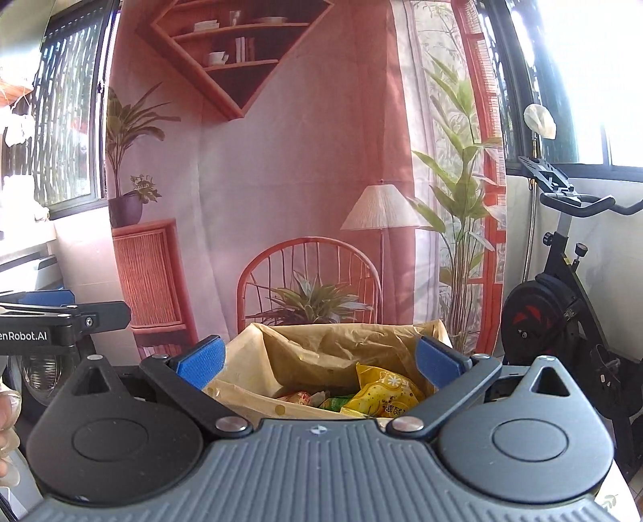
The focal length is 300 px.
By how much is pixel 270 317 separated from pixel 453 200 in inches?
24.85

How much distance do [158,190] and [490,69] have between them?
1.118 metres

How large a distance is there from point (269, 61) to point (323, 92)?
0.168 m

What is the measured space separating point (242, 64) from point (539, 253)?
1.510 m

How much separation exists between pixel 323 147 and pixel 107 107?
62.4cm

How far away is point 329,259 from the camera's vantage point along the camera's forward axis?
78.8 cm

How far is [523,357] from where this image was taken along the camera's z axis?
1054mm

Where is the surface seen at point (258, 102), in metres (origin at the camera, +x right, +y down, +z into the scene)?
(-0.153, -0.408, 0.667)

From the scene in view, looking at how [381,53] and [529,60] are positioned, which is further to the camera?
[529,60]

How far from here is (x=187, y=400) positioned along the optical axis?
64 millimetres

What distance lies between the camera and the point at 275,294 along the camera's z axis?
0.781 m

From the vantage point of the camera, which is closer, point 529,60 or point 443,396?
point 443,396

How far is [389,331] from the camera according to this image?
0.425m

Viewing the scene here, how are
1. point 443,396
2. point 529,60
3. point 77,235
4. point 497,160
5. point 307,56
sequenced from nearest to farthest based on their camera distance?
1. point 443,396
2. point 307,56
3. point 497,160
4. point 77,235
5. point 529,60

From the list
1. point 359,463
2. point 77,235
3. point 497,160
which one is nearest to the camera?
point 359,463

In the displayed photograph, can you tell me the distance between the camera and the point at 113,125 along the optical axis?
0.598 m

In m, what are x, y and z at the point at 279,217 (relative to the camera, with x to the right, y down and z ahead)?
(-0.100, -0.120, 0.741)

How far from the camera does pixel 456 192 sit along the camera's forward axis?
2.691ft

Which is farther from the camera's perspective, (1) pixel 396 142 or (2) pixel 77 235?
(2) pixel 77 235

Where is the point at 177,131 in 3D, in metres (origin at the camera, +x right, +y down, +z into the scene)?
(-0.356, -0.335, 0.643)

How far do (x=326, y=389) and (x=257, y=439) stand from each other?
44.4 cm

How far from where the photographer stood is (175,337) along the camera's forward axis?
0.744 metres

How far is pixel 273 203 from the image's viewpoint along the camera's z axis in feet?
2.398
